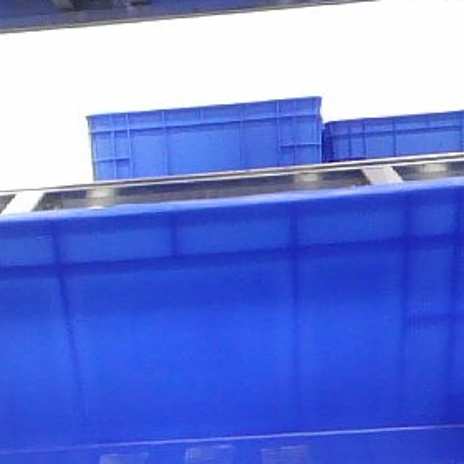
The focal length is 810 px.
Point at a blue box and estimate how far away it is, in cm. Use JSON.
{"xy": [269, 131], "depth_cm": 148.6}
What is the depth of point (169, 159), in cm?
150.1
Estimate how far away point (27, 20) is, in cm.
202.5
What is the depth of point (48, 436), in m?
0.532
